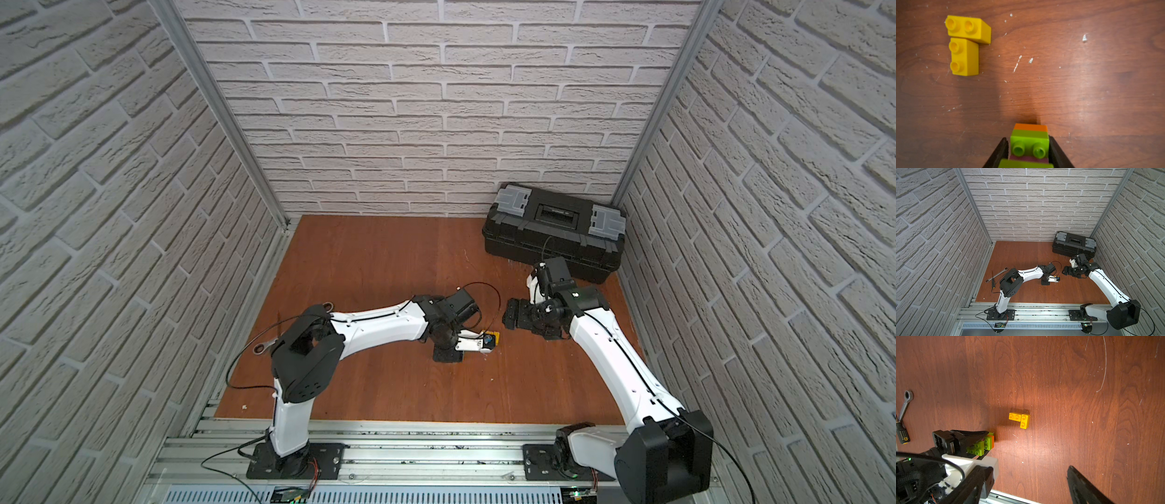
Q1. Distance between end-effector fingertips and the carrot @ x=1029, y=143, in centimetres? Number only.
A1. 1.8

